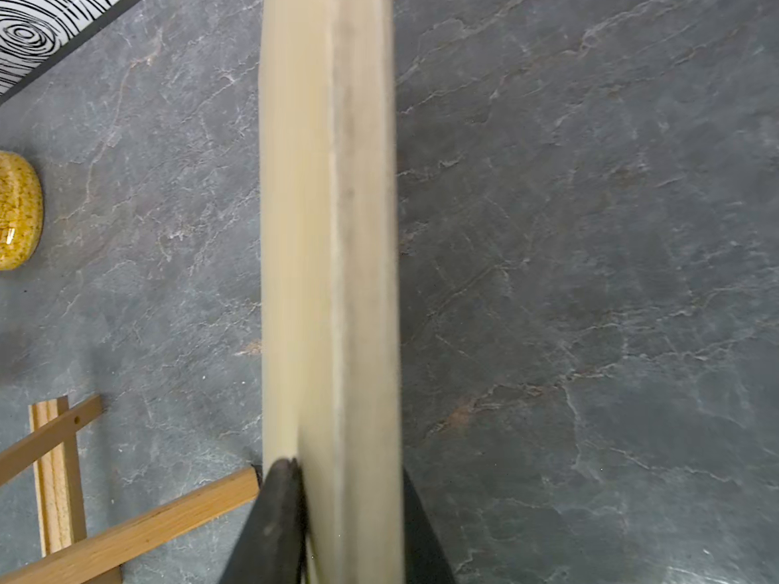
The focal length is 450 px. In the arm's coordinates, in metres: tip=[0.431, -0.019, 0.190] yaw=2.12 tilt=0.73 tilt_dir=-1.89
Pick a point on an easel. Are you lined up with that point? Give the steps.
Easel: pixel (74, 573)
Going straight down, the gripper lands at: (501, 346)
Offset right in the picture ≈ -0.242 m
Offset up in the picture ≈ -0.140 m
Picture right, in the arm's axes = (cos(yaw), sin(yaw)) = (cos(2.12), sin(2.12)) = (-0.522, 0.853)
Picture up, in the arm's axes = (-sin(yaw), cos(yaw)) = (-0.853, -0.522)
Move = offset right × picture right + offset up × picture up = -0.242 × (-0.522, 0.853) + (-0.140) × (-0.853, -0.522) = (0.246, -0.133) m
Target = tip + move = (0.431, -0.019) + (0.246, -0.133) = (0.677, -0.152) m
Distance to move = √(0.246² + (-0.133)²) = 0.280 m
Lined up (within 0.02 m)? 0.280 ≥ 0.02, so no
